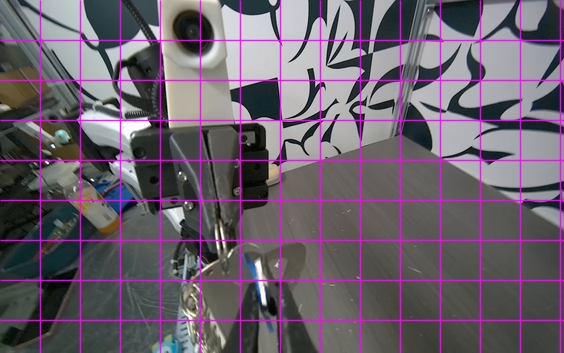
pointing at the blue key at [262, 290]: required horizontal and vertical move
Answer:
0.1 in left, then 0.3 in up
